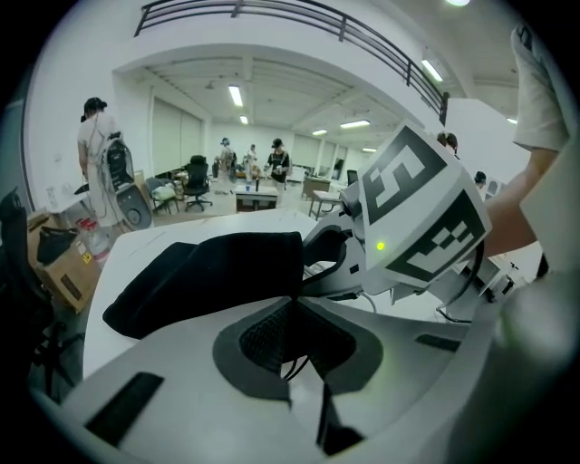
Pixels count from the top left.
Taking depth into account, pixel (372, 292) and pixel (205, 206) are 349.9 cm apart.
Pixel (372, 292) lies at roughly 8.8 cm from the camera.
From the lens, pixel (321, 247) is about 18.3 cm away.
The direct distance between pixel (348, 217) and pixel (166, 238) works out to 45.0 cm.
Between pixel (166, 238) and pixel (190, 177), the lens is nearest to pixel (166, 238).
